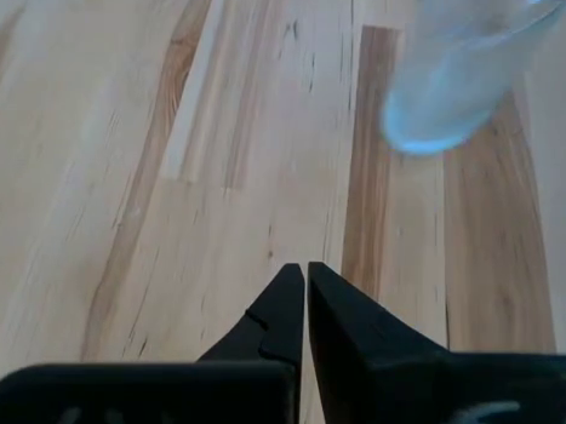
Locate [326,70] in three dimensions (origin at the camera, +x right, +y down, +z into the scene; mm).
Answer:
(23, -75, 211)

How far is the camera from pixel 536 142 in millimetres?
199

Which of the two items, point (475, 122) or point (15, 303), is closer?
point (15, 303)

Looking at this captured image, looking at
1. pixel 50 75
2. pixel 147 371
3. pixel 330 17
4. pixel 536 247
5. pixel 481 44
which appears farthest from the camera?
pixel 330 17

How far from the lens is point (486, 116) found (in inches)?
7.78

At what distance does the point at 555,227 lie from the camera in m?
0.18

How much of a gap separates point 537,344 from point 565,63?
157 millimetres

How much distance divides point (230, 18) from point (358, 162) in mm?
113

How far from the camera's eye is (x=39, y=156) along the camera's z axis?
182 millimetres

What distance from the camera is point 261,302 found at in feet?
0.26

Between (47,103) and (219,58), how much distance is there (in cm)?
9.1

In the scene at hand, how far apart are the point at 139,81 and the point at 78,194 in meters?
0.07

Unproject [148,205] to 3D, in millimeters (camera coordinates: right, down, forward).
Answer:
(-61, -3, 175)

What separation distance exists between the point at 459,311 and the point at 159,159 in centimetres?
14.8

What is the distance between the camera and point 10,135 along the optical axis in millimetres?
185

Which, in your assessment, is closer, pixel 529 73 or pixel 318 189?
pixel 318 189

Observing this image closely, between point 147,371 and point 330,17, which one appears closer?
point 147,371

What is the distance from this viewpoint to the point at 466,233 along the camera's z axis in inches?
7.03

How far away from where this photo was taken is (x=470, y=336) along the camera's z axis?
16.1 centimetres

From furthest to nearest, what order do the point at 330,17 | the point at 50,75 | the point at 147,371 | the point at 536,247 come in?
the point at 330,17 → the point at 50,75 → the point at 536,247 → the point at 147,371

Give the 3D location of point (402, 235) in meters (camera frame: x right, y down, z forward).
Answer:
(0.053, 0.010, 0.176)

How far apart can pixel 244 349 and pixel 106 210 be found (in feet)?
0.45

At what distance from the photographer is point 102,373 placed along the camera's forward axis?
0.03m
